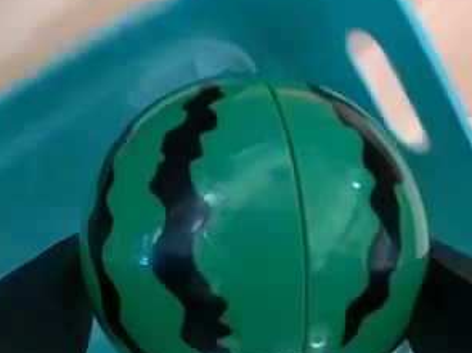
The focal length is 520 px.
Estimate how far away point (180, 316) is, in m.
0.068
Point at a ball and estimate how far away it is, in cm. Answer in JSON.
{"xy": [257, 243], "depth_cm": 6.7}
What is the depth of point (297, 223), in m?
0.068
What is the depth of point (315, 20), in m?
0.130
